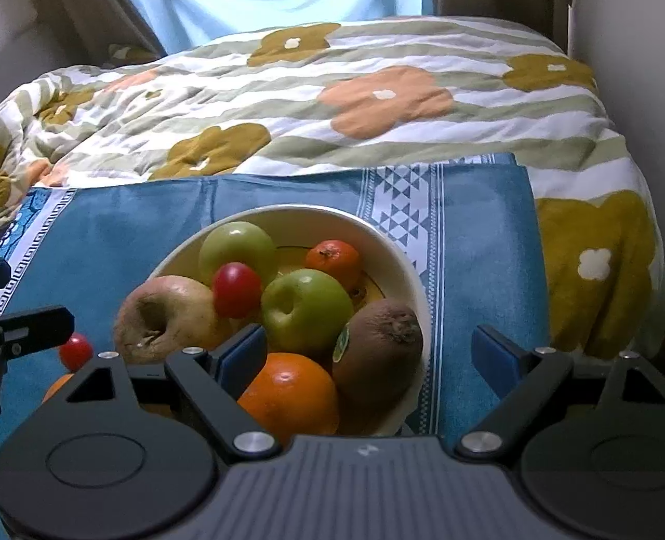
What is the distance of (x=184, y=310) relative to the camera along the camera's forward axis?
203mm

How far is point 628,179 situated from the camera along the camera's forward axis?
1.493ft

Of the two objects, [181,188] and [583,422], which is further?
[181,188]

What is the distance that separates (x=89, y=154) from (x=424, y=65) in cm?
95.4

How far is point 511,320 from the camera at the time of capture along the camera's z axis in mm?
220

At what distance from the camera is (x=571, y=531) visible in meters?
0.035

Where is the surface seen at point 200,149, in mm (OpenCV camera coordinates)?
(-291, -256, 778)

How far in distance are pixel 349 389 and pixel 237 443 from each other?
123 millimetres

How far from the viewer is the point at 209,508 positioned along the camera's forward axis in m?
0.045

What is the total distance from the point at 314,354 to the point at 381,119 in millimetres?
620

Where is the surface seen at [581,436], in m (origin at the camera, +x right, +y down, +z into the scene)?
(0.042, 0.030, 0.052)

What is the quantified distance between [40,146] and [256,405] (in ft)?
4.137

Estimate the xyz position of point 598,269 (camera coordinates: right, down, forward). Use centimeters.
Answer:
(34.2, 0.5, 41.6)

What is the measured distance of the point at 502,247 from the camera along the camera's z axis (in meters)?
0.255

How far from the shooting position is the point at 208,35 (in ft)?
4.654

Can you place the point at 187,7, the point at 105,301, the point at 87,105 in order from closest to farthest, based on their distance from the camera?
the point at 105,301 → the point at 87,105 → the point at 187,7

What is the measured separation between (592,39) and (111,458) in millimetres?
1326

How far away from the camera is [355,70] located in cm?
85.1

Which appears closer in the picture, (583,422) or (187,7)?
(583,422)

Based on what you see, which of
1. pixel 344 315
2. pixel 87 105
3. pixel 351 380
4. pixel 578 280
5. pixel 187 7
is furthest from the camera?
pixel 187 7

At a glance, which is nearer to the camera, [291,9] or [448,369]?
[448,369]

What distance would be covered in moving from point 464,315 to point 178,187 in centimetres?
31.2

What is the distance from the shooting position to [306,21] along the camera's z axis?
4.376ft
